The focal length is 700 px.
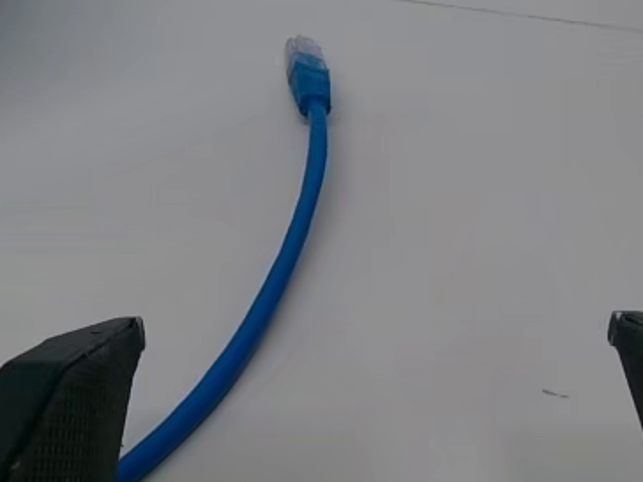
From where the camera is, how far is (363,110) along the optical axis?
0.239 metres

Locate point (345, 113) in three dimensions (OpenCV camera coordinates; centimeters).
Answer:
(0.8, -4.2, 23.7)

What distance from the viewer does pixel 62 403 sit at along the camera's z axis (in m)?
0.072

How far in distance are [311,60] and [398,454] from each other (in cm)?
13.6

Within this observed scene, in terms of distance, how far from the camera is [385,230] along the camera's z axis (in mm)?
196

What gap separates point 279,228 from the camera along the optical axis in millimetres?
190

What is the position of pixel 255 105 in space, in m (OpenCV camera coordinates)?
(-0.022, -0.045, 0.232)

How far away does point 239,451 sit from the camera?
140 millimetres

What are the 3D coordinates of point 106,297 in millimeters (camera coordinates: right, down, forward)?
(-52, 14, 165)

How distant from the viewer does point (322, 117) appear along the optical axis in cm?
20.8

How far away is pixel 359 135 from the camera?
0.748ft

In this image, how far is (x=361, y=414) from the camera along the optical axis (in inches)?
5.92

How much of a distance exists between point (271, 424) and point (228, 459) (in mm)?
12

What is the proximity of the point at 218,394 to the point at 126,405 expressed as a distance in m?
0.051

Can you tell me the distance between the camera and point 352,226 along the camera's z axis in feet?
0.640
